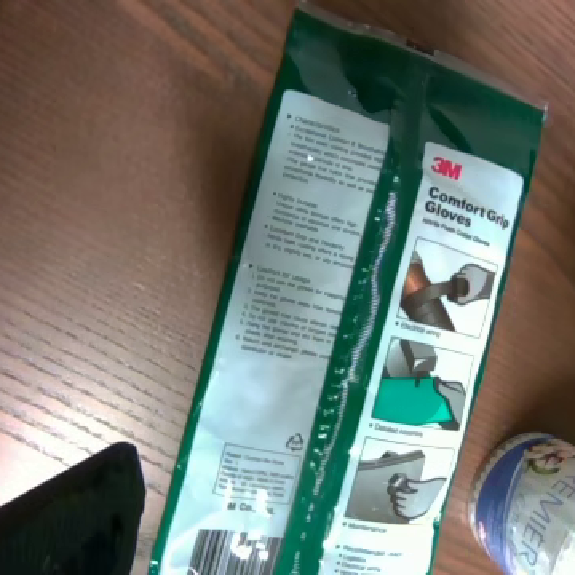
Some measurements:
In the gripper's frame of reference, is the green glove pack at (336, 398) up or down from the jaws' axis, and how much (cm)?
Move 7.7 centimeters down.

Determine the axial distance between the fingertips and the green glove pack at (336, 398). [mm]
Approx. 119 millimeters.

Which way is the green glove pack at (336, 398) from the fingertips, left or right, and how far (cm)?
Something like 1.4 centimeters to the left.

